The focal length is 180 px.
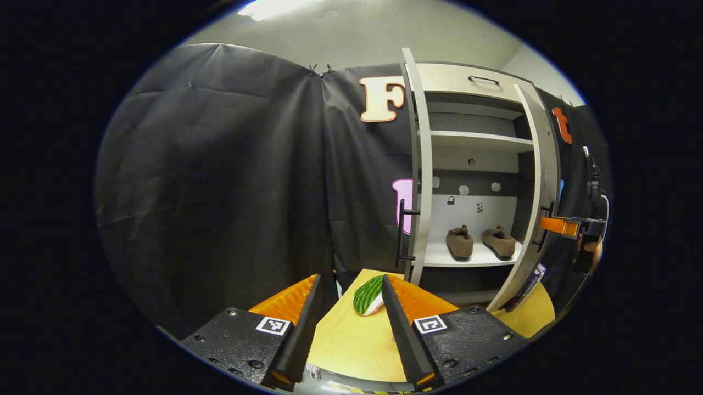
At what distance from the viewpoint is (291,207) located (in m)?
0.633

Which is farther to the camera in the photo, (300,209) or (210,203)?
(300,209)

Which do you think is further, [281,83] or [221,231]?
[281,83]

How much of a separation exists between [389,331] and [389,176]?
29.34 inches

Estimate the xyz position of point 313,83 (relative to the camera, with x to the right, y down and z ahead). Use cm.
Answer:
(-20.0, -69.3, 71.1)

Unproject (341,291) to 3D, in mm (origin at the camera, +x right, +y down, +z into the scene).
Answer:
(-67, 674, 1001)

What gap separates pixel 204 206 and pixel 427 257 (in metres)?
0.703

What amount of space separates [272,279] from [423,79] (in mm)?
903

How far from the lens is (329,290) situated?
87.6 centimetres

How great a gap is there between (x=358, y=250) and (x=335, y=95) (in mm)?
953

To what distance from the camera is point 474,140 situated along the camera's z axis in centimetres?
43.3

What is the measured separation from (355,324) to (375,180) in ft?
2.375

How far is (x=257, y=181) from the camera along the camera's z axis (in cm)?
49.6

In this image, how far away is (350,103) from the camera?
76.3cm

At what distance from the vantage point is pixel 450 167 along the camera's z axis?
65.6cm

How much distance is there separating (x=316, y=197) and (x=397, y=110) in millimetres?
600

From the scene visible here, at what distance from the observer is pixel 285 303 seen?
8.9cm

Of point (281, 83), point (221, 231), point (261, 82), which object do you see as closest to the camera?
point (221, 231)

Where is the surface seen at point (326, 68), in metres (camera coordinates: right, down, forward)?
(-0.150, -0.896, 0.756)

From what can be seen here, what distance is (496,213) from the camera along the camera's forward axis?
602mm

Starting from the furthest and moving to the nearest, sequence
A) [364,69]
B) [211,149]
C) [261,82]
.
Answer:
[364,69] > [261,82] > [211,149]

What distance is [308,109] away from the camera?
0.702m
